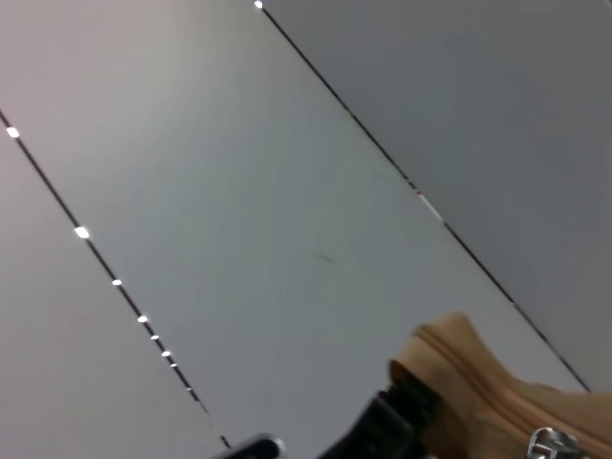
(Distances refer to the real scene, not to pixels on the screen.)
dist point (119, 247) to point (305, 116)? 31.0 cm.
camera to point (119, 247) distance pls 75.1 cm.
Find the real distance, not the image one, between point (496, 341) and point (174, 242). 44.2 cm.
What's the depth to point (305, 116)? 82.1 cm.
At what distance from the camera does point (229, 333) appear? 73.4 cm.
Find the depth of point (477, 49). 60.8 cm.
How far is point (496, 341) from me, looking through this camera? 76.4 cm.
